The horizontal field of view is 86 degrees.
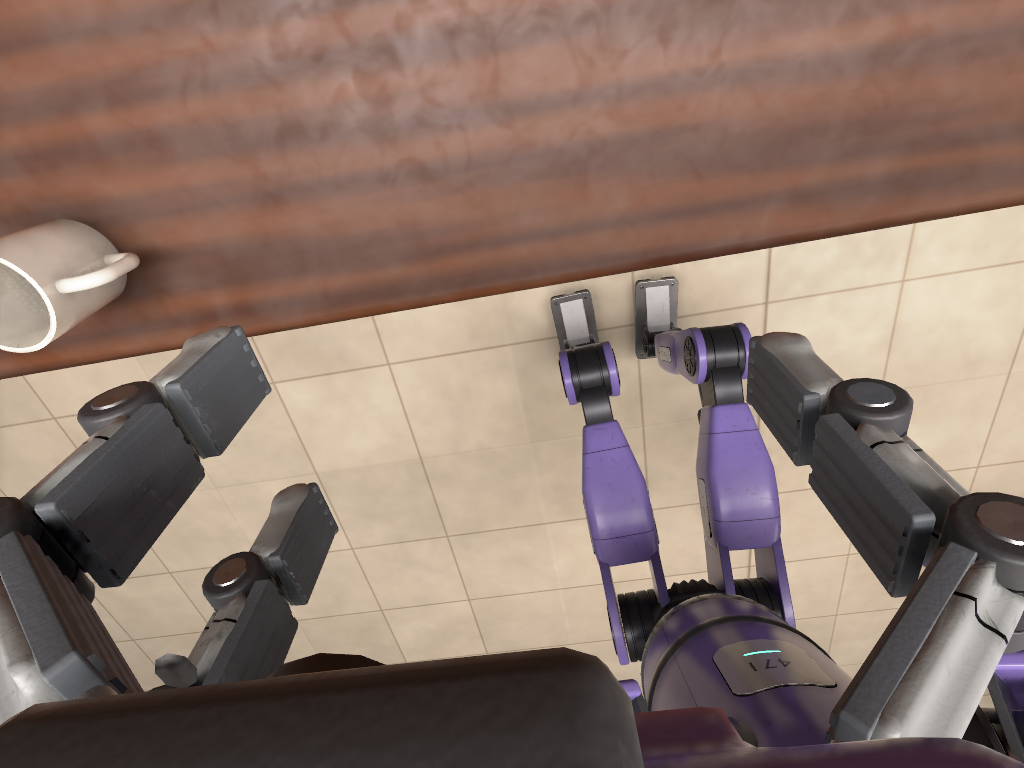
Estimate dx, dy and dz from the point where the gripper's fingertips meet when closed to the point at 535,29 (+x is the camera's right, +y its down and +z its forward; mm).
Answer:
(17, -259, 237)

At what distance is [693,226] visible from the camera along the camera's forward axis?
0.46m

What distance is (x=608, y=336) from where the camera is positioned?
1384 millimetres

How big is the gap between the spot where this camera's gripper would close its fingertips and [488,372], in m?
1.29

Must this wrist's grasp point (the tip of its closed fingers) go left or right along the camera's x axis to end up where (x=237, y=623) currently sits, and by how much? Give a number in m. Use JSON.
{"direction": "left", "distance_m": 0.064}

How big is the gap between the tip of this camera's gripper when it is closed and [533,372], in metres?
1.29

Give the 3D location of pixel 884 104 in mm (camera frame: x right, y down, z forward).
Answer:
(284, -213, 416)

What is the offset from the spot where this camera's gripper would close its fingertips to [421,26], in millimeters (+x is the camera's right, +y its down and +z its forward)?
(-65, -261, 236)

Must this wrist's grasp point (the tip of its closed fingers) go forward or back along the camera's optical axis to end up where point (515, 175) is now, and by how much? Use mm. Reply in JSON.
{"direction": "forward", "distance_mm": 288}

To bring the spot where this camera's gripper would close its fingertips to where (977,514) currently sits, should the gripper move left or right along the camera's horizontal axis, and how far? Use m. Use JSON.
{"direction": "right", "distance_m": 0.071}

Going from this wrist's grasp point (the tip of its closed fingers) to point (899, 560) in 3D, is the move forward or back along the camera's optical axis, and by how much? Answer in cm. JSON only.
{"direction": "back", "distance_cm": 6.2}

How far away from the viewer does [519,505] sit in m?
1.68

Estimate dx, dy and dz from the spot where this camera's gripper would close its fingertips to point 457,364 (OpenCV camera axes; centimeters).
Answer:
(-14.2, -5.7, 127.1)

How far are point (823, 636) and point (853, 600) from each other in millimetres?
210

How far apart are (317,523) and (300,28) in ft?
1.26

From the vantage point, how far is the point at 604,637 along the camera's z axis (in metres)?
2.03

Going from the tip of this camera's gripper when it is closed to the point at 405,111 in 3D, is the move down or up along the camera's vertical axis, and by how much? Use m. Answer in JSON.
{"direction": "up", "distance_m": 0.214}

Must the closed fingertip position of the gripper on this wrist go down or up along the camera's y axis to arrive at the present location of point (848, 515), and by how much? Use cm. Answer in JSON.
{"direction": "down", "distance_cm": 2.0}

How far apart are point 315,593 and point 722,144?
6.315 feet

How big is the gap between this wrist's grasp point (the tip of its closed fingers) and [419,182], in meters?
0.34
